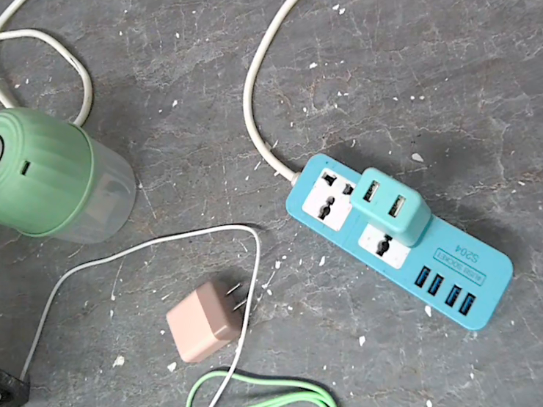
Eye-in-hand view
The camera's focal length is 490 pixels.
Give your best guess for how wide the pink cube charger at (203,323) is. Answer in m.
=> 0.05
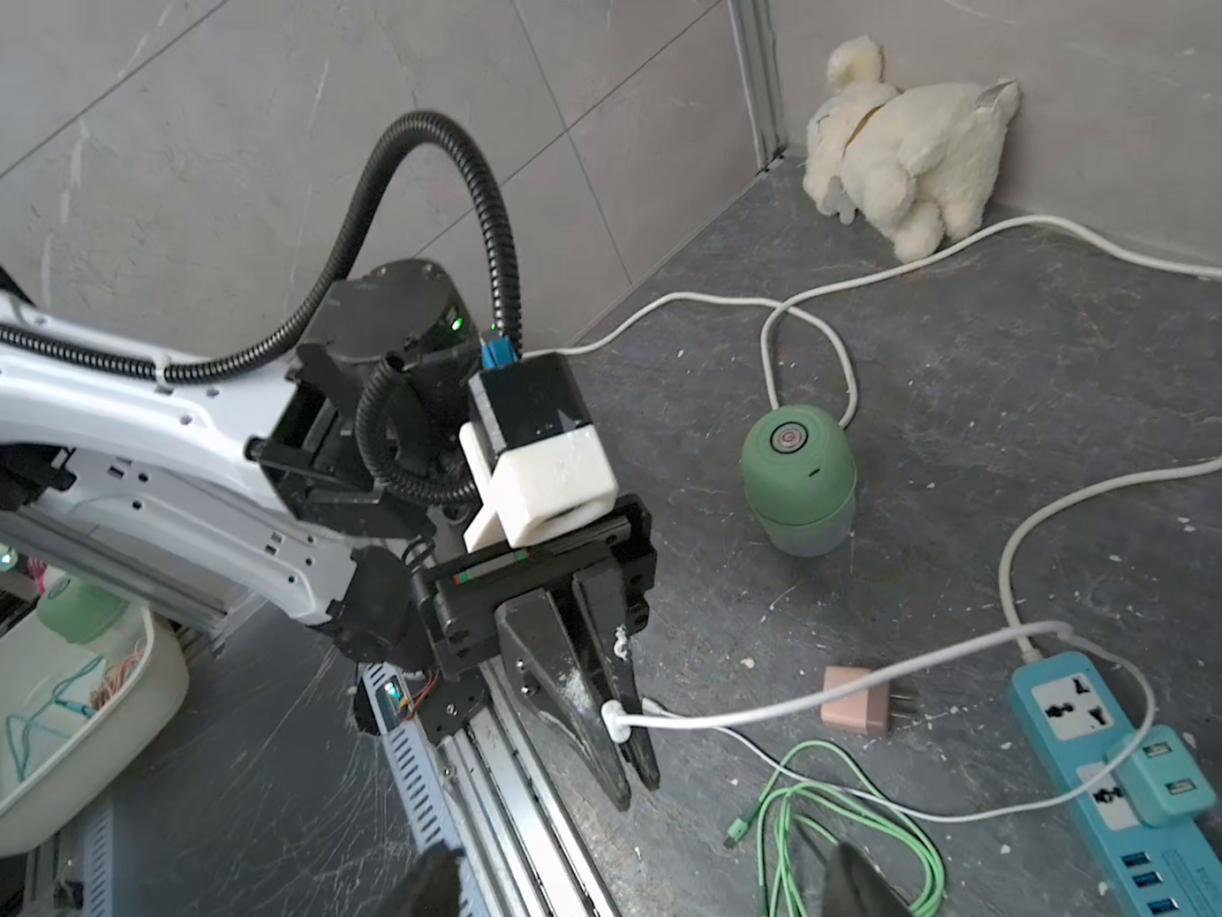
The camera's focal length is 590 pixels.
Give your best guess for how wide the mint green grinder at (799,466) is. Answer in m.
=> 0.09
